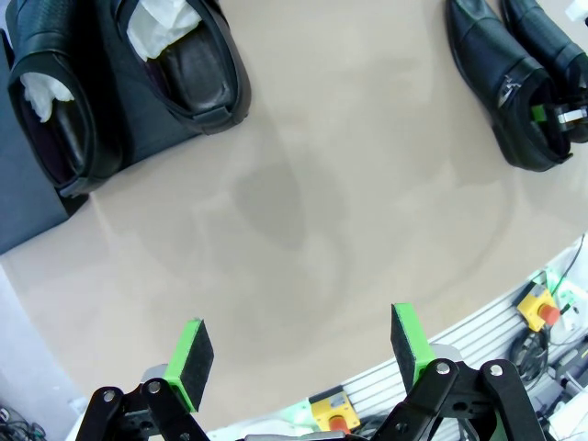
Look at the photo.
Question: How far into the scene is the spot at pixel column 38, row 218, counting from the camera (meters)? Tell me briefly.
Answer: I'd estimate 0.303 metres.

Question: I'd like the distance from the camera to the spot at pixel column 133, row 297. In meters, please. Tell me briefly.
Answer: Somewhere near 0.399 metres.

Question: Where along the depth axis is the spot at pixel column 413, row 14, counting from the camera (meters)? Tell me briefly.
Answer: I'd estimate 0.354 metres.

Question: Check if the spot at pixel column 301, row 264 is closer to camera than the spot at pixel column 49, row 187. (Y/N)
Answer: N.

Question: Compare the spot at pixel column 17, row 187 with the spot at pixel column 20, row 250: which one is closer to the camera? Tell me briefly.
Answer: the spot at pixel column 17, row 187

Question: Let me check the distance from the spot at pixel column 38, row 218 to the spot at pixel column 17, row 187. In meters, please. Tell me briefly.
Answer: ~0.045 metres

